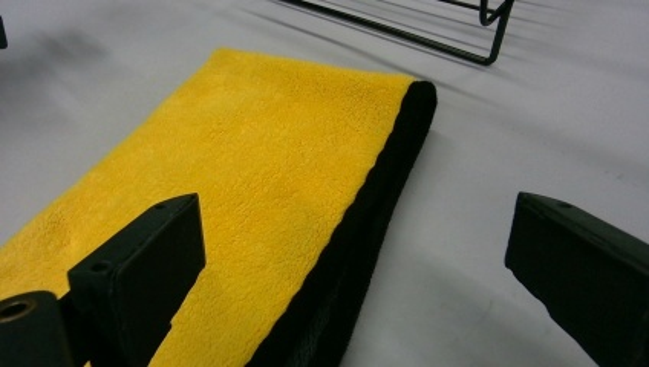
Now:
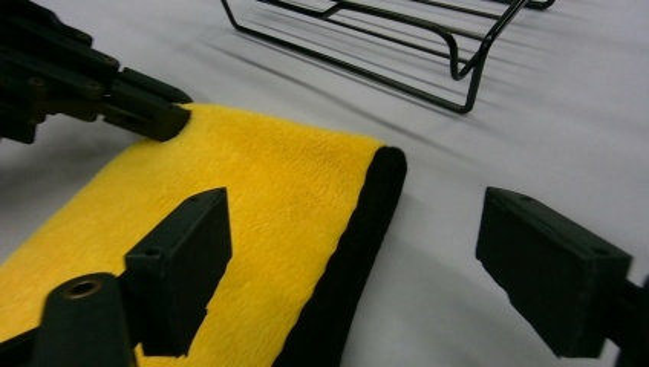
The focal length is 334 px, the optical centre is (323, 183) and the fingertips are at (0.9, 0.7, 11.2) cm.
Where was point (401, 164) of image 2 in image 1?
[433, 96]
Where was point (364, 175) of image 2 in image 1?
[399, 105]
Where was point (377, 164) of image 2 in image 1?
[411, 95]
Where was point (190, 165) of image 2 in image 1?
[235, 109]
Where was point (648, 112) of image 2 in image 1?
out of view
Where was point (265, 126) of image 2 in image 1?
[307, 69]
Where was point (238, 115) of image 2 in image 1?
[281, 60]
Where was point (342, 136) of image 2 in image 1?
[378, 75]
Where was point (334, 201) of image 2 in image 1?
[371, 129]
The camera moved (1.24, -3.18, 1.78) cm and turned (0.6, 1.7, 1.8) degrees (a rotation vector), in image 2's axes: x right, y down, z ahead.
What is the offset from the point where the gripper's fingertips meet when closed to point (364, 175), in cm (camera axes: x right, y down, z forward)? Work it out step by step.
Match in image 1: (399, 105)
Lens distortion: small
With the camera's turn undone = (399, 105) rotated by (-0.6, -1.7, -1.8) degrees = (386, 107)
Shift in y = 107 − 175 = -68 px
Pixels from centre = 107 − 183 = -76 px
Depth = (focal length × move down − pixels from centre × move ahead) / shift = (334 × (-3.18) − (-76) × 1.78) / (-68) = (-1062.12 − (-135.28)) / (-68) = -926.84 / (-68) = 13.6 cm
Right of the camera = (x − centre x) × depth / focal length = (364 − 323) × 13.6 / 334 = 1.7 cm
Down from the camera = (y − centre y) × depth / focal length = (175 − 183) × 13.6 / 334 = -0.3 cm
Offset = (right, down, depth) − fingertips = (1.7, -0.3, 13.6) − (0.9, 0.7, 11.2) = (0.8, -1.0, 2.4) cm
Is that point where the fingertips would close? no
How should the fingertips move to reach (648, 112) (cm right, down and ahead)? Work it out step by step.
Match in image 1: out of view, so can't triangulate
Depth ≈ 15.7 cm
Right of the camera = (x − centre x) × depth / focal length = (648 − 323) × 15.7 / 334 = 15.3 cm
Down from the camera = (y − centre y) × depth / focal length = (112 − 183) × 15.7 / 334 = -3.3 cm
Offset = (right, down, depth) − fingertips = (15.3, -3.3, 15.7) − (0.9, 0.7, 11.2) = (14.4, -4.0, 4.5) cm
Is that point where the fingertips would close? no
